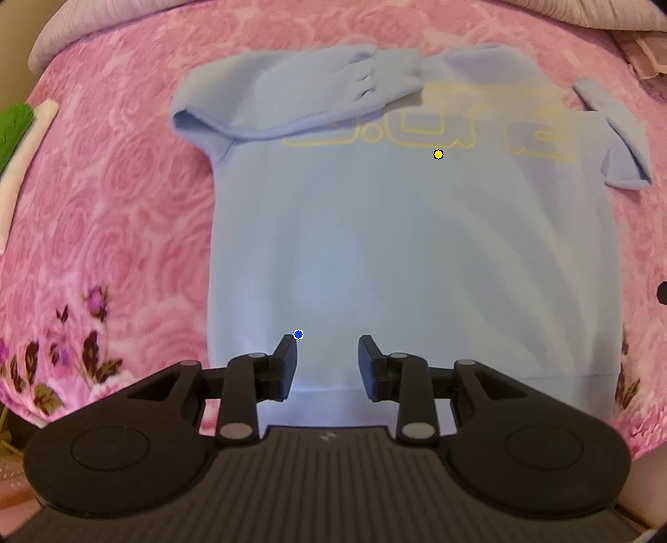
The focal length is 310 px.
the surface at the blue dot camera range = 26.5cm
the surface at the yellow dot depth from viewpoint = 30.3cm
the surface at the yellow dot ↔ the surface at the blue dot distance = 23.2cm
